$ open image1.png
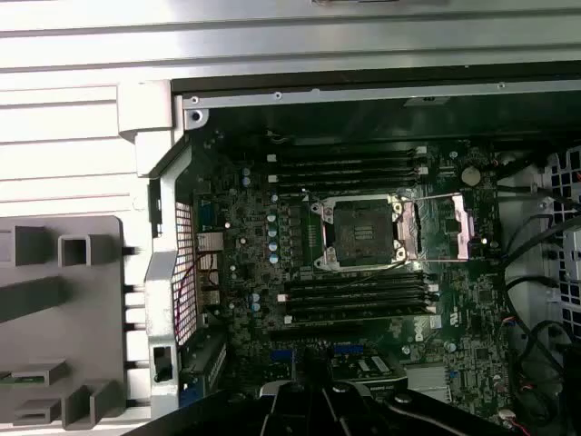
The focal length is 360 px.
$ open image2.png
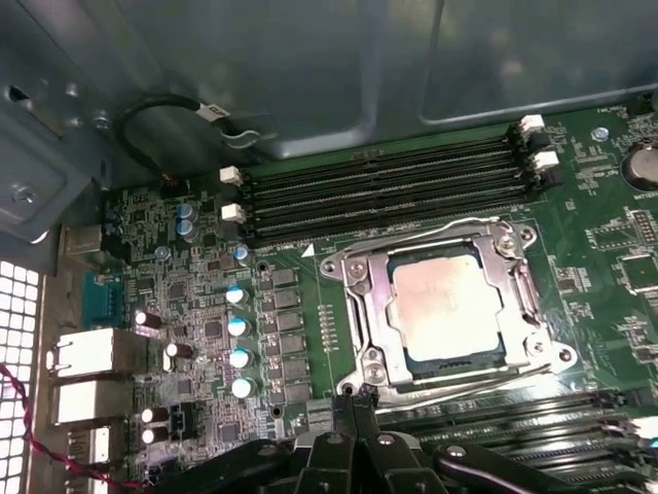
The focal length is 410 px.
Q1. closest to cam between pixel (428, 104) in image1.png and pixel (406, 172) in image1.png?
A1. pixel (428, 104) in image1.png

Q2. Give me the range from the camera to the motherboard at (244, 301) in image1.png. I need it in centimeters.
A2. 35.9

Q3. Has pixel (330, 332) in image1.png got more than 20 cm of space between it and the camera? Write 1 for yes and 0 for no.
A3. 1

